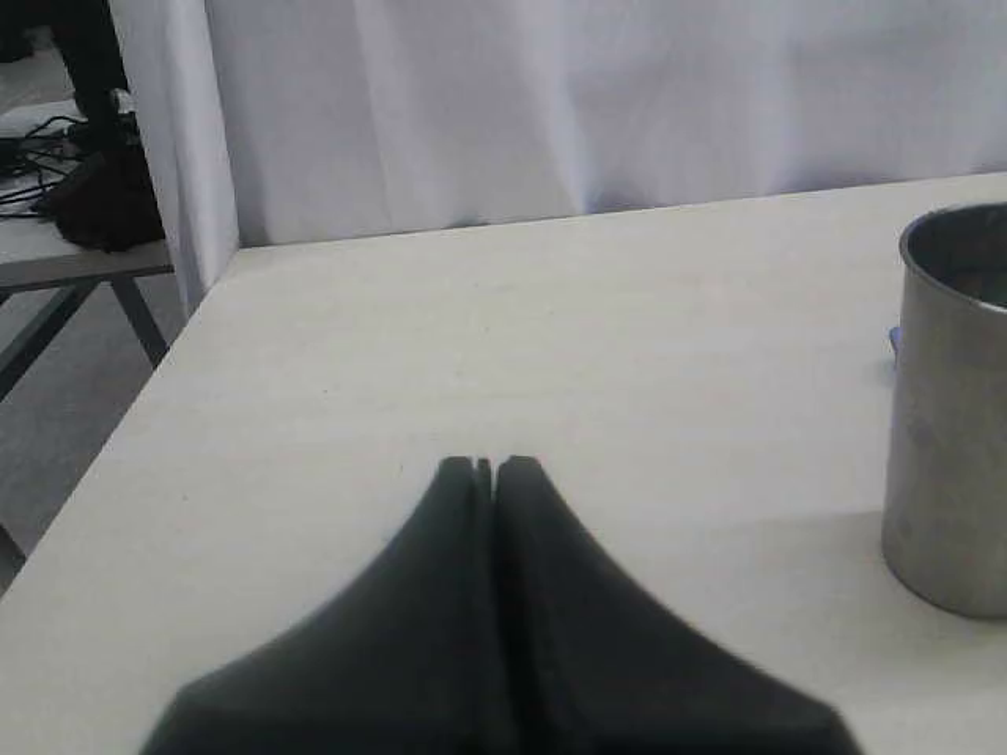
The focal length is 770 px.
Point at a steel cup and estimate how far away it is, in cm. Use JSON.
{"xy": [954, 425], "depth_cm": 25.9}
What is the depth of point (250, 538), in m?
0.386
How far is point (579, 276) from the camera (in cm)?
57.6
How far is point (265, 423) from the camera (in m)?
0.466
